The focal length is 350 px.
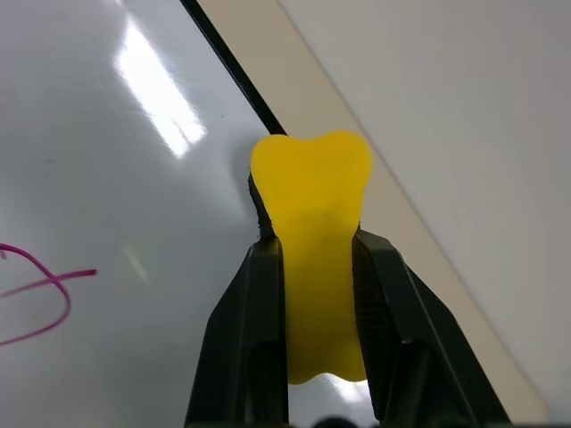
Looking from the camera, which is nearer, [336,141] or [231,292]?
[231,292]

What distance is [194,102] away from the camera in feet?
0.41

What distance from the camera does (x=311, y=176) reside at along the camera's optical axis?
99 millimetres

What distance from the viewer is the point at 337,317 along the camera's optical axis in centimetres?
8.8

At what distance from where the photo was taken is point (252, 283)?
0.234 feet

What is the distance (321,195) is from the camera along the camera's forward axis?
0.10m

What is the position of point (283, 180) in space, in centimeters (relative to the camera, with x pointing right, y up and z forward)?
(0.1, 0.9, 9.9)

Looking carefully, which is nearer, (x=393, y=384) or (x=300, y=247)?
(x=393, y=384)

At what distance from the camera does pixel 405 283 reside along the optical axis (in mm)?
71

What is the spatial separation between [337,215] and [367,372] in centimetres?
4.0

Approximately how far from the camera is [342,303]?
89mm

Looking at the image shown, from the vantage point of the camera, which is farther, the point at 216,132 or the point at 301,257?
the point at 216,132

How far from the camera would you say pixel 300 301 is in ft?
0.29

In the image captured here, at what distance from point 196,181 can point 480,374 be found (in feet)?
0.33

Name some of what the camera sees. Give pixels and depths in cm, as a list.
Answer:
- yellow eraser (312, 258): 9.1 cm

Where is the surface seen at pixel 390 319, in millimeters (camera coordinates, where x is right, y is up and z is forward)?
(20, -20, 65)

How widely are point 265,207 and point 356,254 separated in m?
0.03
